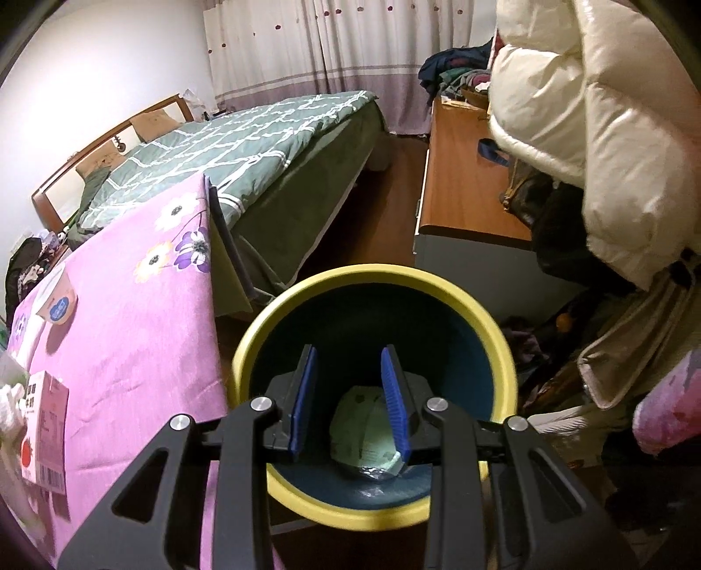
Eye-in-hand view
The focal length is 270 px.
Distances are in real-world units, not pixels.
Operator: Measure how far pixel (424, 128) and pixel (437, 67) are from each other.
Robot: That's roughly 0.890 meters.
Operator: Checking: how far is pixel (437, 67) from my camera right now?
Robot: Maybe 1.388 meters.
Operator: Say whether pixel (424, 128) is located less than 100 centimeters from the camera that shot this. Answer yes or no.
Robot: no
